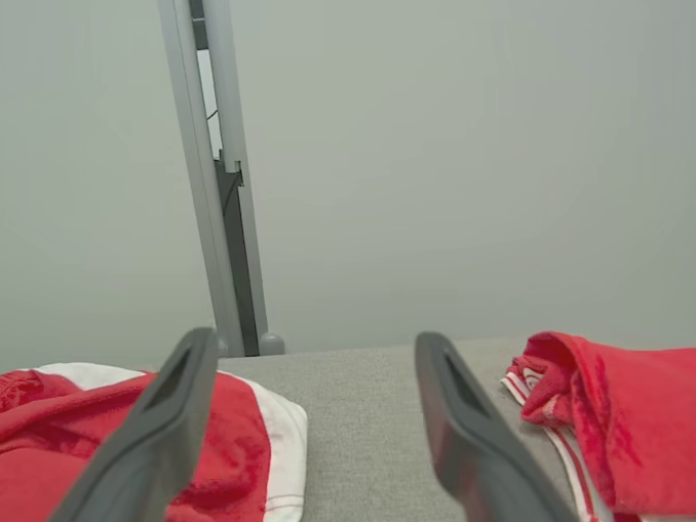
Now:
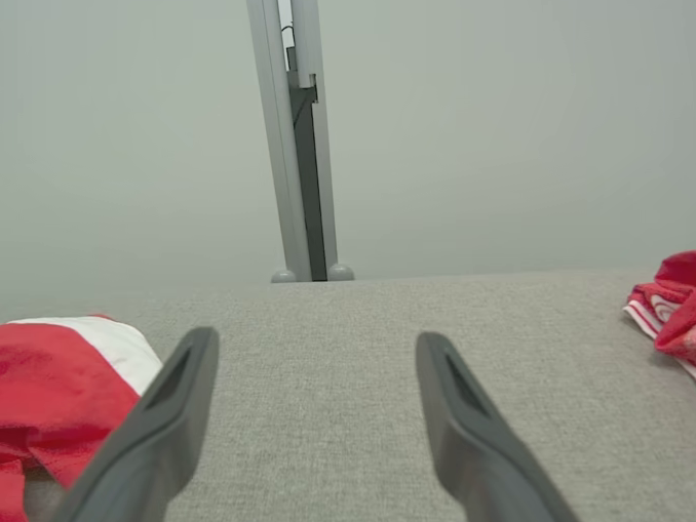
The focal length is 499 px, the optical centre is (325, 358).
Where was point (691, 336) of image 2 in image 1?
[548, 407]
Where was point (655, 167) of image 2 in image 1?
[547, 242]
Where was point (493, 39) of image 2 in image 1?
[397, 135]
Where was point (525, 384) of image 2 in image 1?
[410, 455]
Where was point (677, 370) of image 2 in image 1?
[541, 437]
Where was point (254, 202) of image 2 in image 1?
[185, 278]
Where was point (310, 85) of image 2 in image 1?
[236, 170]
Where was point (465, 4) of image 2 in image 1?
[370, 106]
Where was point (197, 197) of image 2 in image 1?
[130, 274]
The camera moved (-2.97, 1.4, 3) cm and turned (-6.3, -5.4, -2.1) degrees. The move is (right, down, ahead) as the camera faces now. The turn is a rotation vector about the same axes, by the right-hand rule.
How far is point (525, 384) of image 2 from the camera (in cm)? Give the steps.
In image 1: (410, 455)
Lens distortion: small
With the camera's turn undone = (410, 455) rotated by (6.3, 5.4, 2.1) degrees = (455, 404)
Shift in x = 455 - 525 = -70 px
Pixels from centre = 455 - 325 = 130 px
Depth = (focal length * move right - pixels from centre * move ahead) / shift = (499 * (-2.97) - 130 * 3) / (-70) = (-1482.03 - 390) / (-70) = -1872.03 / (-70) = 26.7 cm
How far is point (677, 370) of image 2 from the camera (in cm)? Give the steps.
In image 1: (541, 437)
Lens distortion: small
With the camera's turn undone = (541, 437) rotated by (6.3, 5.4, 2.1) degrees = (594, 393)
Shift in x = 594 - 677 = -83 px
Pixels from centre = 594 - 325 = 269 px
Depth = (focal length * move right - pixels from centre * move ahead) / shift = (499 * (-2.97) - 269 * 3) / (-83) = (-1482.03 - 807) / (-83) = -2289.03 / (-83) = 27.6 cm
